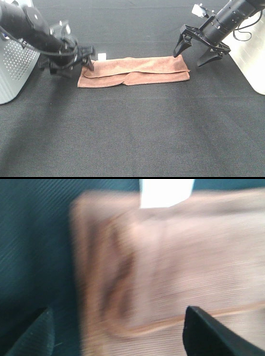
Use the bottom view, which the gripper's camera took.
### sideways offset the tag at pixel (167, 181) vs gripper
Right: 0.032m

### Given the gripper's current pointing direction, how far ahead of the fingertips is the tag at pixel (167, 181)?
Roughly 0.060m

